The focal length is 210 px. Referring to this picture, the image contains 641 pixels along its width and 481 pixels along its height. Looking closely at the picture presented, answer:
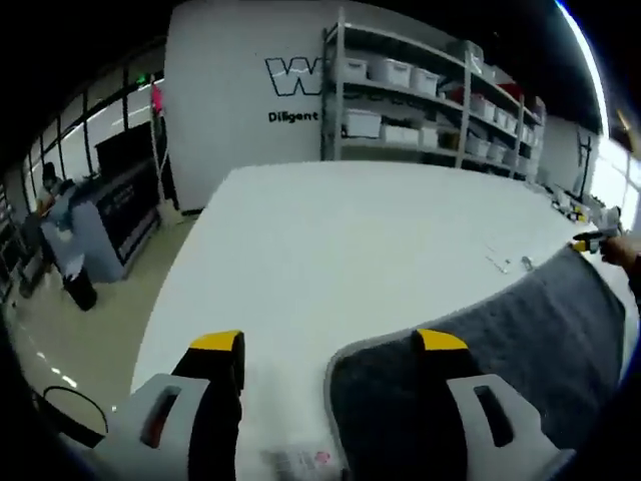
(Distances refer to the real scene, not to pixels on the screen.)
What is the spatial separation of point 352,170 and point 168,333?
1.920 ft

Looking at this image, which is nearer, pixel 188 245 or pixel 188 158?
pixel 188 245

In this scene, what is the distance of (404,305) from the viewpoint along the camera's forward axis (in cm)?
19.1

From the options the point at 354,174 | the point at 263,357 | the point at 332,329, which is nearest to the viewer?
the point at 263,357

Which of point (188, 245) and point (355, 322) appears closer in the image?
point (355, 322)

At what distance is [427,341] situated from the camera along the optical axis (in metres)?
0.093

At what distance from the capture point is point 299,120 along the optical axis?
6.568 ft

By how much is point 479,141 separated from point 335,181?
9.208 feet

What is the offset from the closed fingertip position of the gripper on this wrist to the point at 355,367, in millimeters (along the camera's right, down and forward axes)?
(25, 41, 8)

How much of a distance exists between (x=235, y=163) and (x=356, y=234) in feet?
7.085

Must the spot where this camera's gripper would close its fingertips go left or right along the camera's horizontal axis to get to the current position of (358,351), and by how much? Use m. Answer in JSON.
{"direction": "right", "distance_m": 0.028}

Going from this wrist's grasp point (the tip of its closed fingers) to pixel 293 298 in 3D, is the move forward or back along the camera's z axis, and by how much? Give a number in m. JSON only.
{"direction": "forward", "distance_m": 0.075}

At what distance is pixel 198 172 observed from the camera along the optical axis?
1896mm

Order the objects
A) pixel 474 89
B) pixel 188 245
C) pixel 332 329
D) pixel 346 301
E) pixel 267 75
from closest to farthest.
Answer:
1. pixel 332 329
2. pixel 346 301
3. pixel 188 245
4. pixel 267 75
5. pixel 474 89

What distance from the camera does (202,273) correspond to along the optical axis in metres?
0.221

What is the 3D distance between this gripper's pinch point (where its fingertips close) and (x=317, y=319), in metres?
0.058

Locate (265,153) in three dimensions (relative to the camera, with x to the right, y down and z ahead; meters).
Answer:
(-0.627, -0.928, 2.097)

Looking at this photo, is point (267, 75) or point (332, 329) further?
point (267, 75)

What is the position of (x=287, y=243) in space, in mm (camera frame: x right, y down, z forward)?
(-48, 4, 278)

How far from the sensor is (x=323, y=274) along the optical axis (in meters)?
0.230

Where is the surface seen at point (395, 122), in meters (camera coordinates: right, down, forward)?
(0.873, -1.441, 2.224)

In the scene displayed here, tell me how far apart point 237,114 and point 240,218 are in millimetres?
2052

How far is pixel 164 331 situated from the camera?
14.7 cm

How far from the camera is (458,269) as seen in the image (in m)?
0.234

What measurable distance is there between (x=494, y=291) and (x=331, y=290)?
205mm

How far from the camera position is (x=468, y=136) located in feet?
7.203

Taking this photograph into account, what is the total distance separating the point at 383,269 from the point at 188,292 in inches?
8.73
